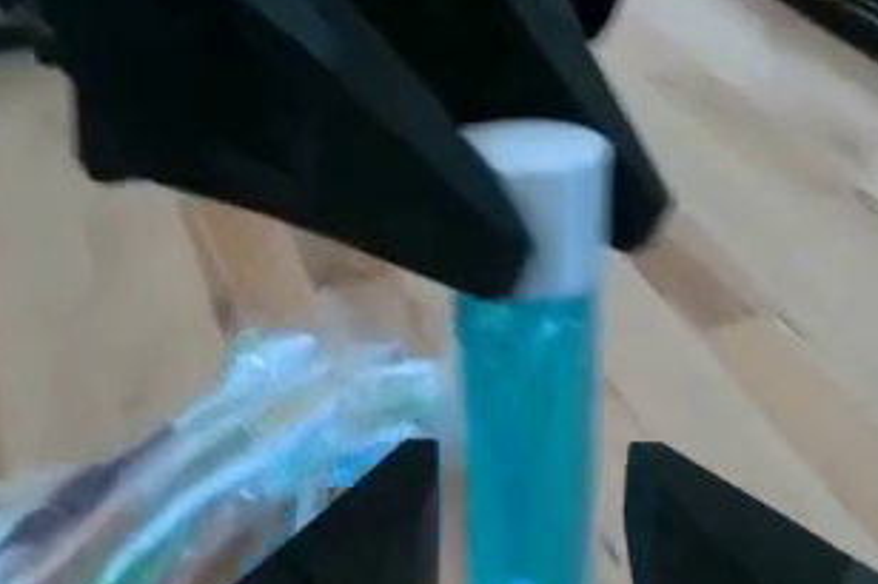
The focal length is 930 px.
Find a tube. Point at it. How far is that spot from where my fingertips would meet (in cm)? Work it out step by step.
Where the fingertips would meet: pixel (536, 480), depth ≈ 10.9 cm
Tube: pixel (525, 460), depth ≈ 14.4 cm
Forward = object depth - fingertip depth = 14.4 - 10.9 = 3.5 cm
Right of the fingertips ≈ 0.2 cm
Down from the fingertips ≈ 0.3 cm
Total distance = √(forward² + right² + down²) = √(3.5² + 0.2² + 0.3²) = 3.5 cm
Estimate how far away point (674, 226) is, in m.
0.430
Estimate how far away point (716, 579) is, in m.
0.076
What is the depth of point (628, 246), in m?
0.138
